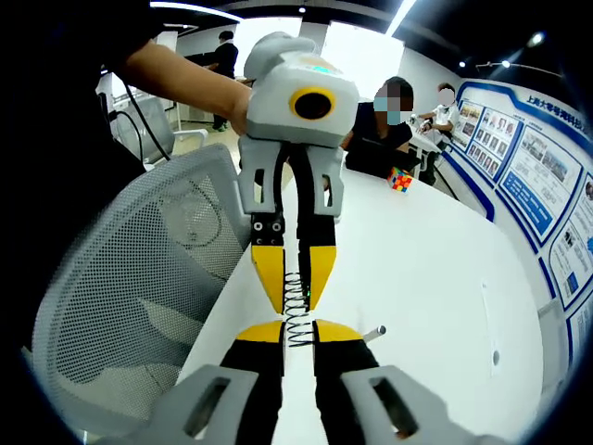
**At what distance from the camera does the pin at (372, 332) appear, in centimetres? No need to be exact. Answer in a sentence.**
The estimated depth of the pin at (372, 332) from the camera is 20cm.

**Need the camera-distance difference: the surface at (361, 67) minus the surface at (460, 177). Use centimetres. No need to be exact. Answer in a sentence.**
In this image, the surface at (361, 67) is behind the surface at (460, 177) by roughly 44cm.

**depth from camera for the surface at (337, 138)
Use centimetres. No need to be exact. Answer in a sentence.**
The picture puts the surface at (337, 138) at a depth of 13cm.

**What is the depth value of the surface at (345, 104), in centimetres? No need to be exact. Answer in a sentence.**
The surface at (345, 104) is at a depth of 10cm.

